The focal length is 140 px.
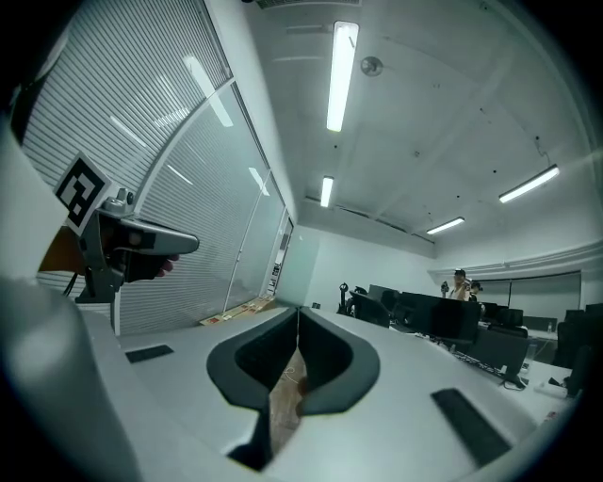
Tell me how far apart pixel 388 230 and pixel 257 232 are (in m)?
4.572

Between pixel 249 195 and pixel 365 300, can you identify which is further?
pixel 249 195

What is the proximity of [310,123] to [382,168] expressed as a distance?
179.6 cm

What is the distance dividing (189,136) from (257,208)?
123.5 centimetres

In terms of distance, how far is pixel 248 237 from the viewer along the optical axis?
1.789 meters

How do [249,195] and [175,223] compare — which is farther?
[249,195]

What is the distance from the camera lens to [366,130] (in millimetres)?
2024

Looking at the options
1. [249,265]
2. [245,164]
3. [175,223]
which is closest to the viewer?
[175,223]

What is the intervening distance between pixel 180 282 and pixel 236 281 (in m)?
0.875

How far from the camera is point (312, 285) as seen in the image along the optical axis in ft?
13.881

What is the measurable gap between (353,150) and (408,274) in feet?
14.195

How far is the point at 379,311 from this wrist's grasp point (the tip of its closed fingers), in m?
0.601

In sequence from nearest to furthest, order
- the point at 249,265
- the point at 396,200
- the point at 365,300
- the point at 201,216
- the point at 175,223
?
the point at 365,300
the point at 175,223
the point at 201,216
the point at 249,265
the point at 396,200

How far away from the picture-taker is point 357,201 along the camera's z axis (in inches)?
171.30

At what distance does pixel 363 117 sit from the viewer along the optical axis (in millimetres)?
1803

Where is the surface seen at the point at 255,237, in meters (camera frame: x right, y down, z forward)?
(-0.667, -0.009, 2.003)

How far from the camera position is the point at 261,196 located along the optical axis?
6.188 ft

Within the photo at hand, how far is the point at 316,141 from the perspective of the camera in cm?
268.7

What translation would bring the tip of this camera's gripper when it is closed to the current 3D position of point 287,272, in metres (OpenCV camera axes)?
(-0.422, 0.989, 4.135)

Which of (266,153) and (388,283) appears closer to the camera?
(266,153)

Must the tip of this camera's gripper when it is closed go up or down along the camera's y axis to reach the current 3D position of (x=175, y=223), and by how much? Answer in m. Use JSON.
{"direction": "up", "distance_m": 0.151}

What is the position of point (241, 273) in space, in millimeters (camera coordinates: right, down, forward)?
(-810, 474, 1802)

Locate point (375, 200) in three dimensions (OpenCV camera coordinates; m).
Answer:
(2.204, -1.150, 3.924)

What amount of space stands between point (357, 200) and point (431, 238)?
11.341ft

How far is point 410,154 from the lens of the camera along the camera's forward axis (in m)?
2.082

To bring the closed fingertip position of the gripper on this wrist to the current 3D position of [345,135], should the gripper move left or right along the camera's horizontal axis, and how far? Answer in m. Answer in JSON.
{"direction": "right", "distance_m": 0.821}

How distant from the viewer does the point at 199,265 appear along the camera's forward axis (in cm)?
104.9
